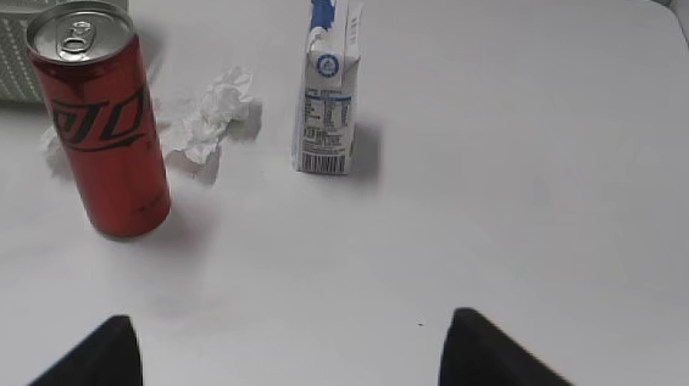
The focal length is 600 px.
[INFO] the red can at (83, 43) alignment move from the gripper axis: left by 0.100 m and up by 0.038 m
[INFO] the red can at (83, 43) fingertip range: 0.238 m
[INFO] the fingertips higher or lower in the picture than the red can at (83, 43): lower
